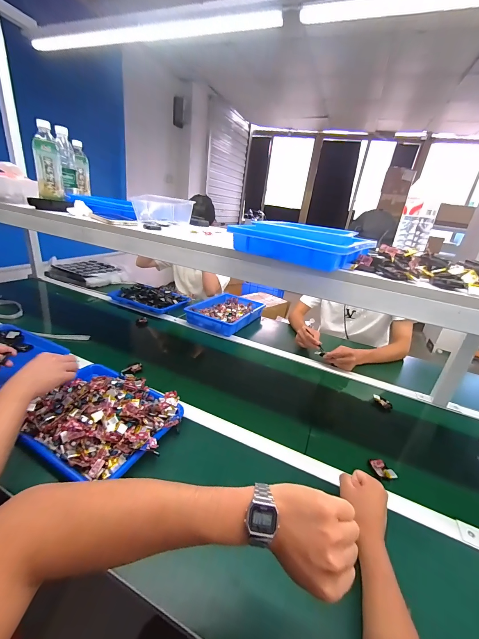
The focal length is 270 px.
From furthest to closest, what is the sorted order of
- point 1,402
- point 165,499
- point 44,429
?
point 44,429, point 1,402, point 165,499

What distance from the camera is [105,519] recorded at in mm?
250

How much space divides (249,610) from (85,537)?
291mm

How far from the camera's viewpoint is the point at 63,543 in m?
0.233

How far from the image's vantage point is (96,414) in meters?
0.536

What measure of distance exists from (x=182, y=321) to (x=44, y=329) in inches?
37.59

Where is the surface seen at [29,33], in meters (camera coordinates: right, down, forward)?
(-0.841, -1.144, 1.063)

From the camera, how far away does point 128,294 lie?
4.150 ft

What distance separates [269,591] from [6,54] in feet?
6.202

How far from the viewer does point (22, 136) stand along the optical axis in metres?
1.194

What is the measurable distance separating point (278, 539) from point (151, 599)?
23.3 centimetres

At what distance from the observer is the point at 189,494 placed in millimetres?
277

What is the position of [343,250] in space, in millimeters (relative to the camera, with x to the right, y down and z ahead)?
(164, -109, 420)

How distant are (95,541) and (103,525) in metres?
0.012

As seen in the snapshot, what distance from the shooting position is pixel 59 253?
1.548 meters

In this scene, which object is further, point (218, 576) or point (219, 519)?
point (218, 576)

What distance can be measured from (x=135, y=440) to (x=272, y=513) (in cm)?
35.0

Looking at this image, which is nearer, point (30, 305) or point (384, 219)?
point (384, 219)

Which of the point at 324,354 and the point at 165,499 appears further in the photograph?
the point at 324,354

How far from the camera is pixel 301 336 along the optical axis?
100.2 cm

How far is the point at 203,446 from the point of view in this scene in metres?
0.588

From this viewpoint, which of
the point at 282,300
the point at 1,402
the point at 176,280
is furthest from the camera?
the point at 282,300

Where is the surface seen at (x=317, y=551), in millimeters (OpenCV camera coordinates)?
(73, 215, 247)
